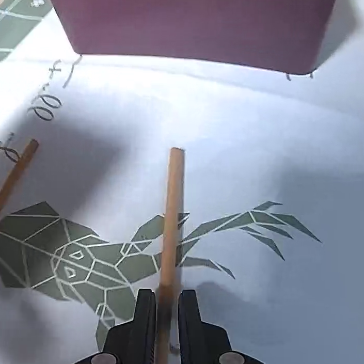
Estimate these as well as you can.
Between the spot at pixel (354, 131) and the spot at pixel (284, 286), the one that lies farther from the camera is the spot at pixel (354, 131).
Taking depth into account, the spot at pixel (328, 238) and the spot at pixel (108, 265) are 10.3 centimetres apart.
The distance from the camera to the spot at pixel (108, 265) comes out to 13.8 centimetres.
From the lens, the spot at pixel (244, 207) is about 14.7 centimetres away.
The distance from the camera to the spot at pixel (173, 235) comes out to 14.3 centimetres.
Taking depth into account, the spot at pixel (173, 235) and the spot at pixel (284, 286) are 5.5 centimetres apart.
